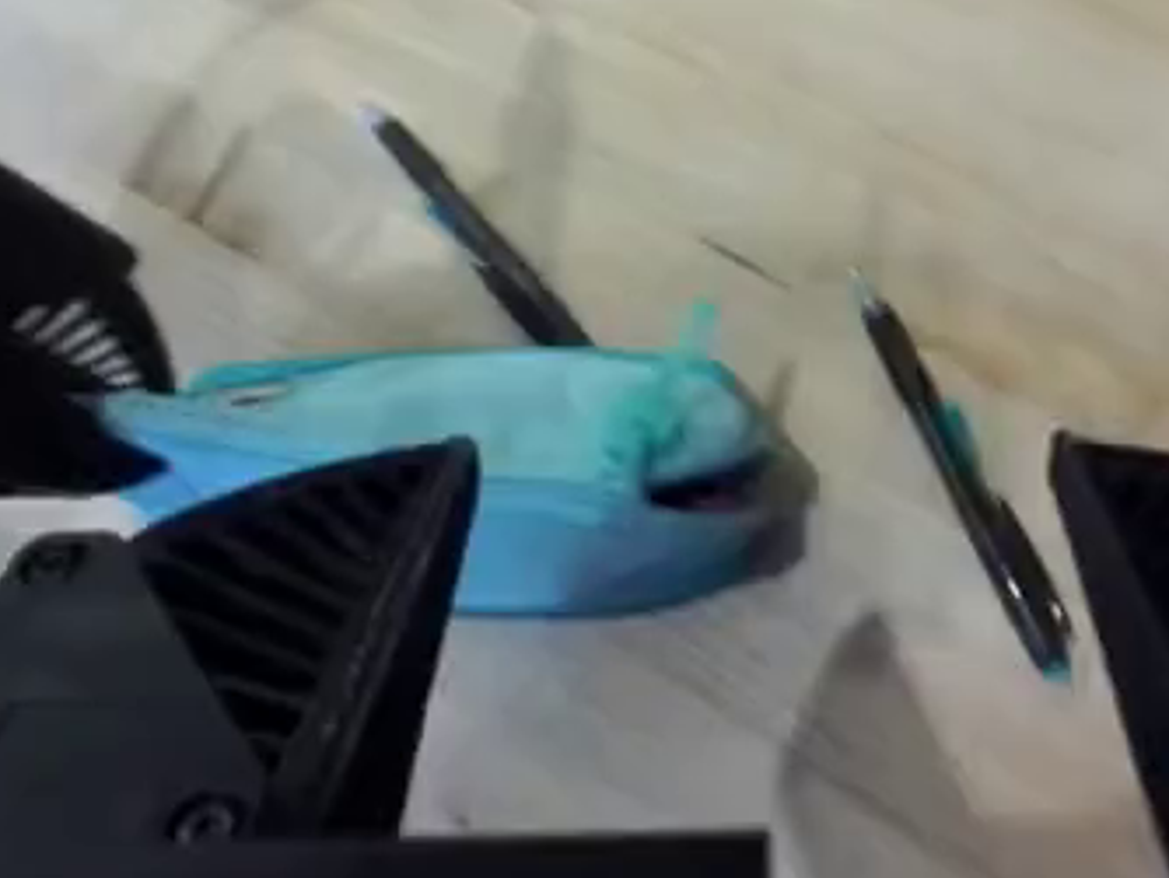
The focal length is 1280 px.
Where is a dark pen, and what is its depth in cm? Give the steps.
Position in the image: (1020, 578)
Endpoints: (876, 294), (1066, 672)
Apparent size = √((1066 - 876)² + (672 - 294)²) = 423 px
Physical size ≈ 13.6 cm
Depth = focal length · physical size / apparent size = 1280 · 13.6 / 423 = 41.2 cm
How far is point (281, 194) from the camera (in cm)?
51.1
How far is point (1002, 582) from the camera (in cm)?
39.9
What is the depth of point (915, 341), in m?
0.433
